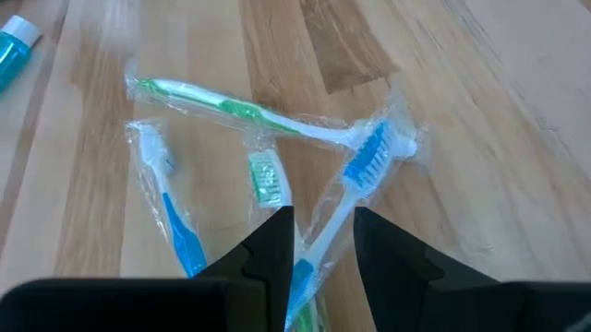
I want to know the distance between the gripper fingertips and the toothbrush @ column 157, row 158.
12cm

